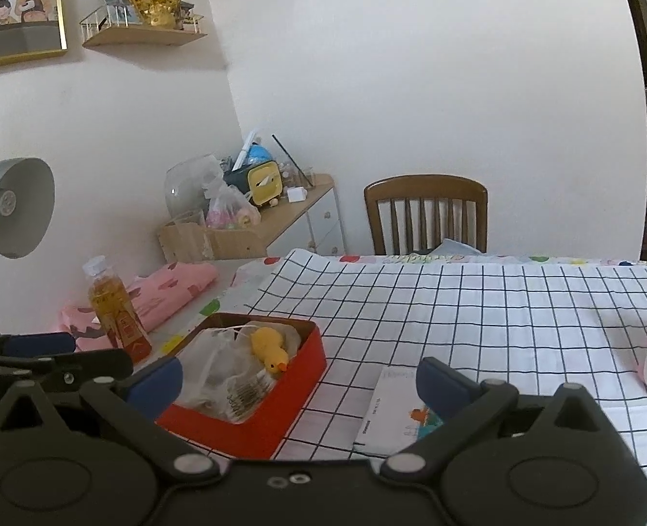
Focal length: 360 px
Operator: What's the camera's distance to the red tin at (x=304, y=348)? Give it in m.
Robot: 0.411 metres
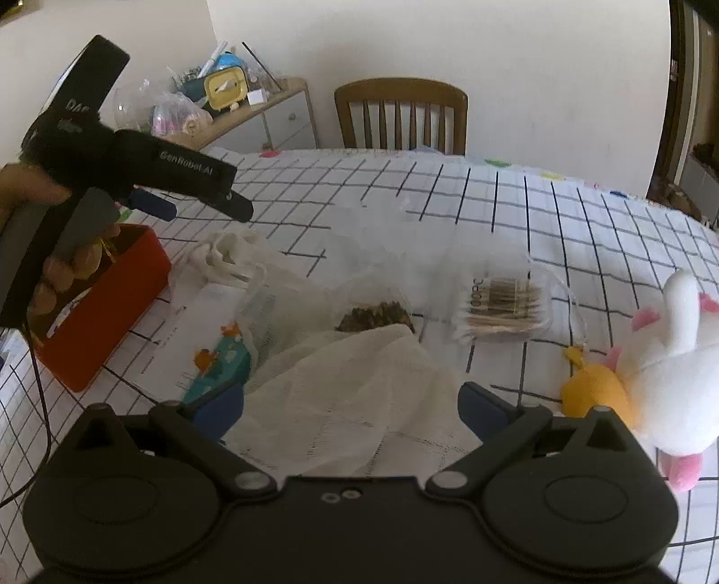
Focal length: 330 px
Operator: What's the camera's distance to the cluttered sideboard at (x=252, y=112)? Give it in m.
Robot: 0.784 metres
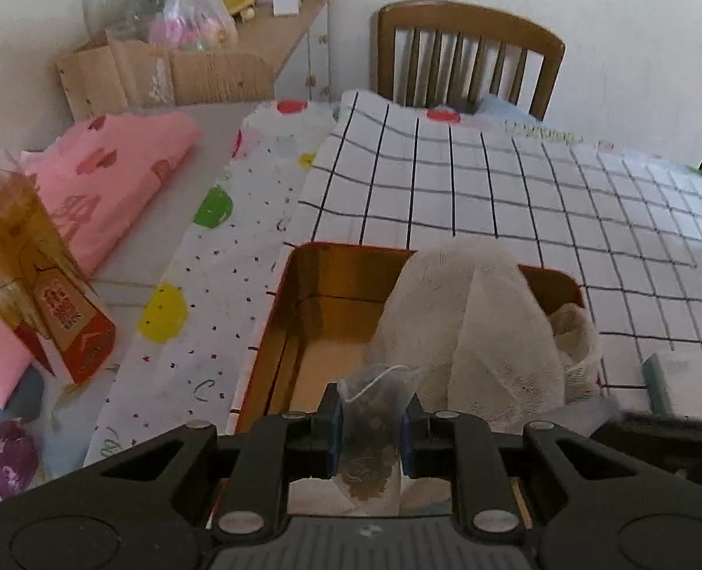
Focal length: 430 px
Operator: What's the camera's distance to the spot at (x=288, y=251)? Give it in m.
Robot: 0.341 metres
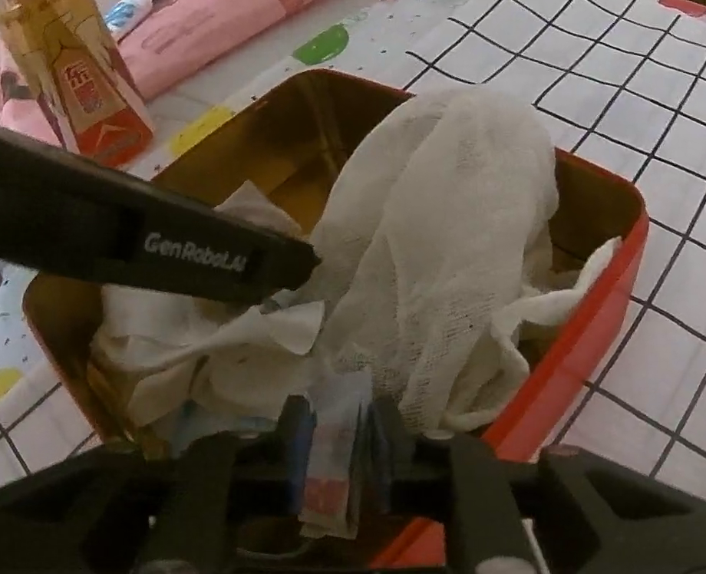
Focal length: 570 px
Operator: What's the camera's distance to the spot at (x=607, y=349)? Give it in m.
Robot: 0.210 metres
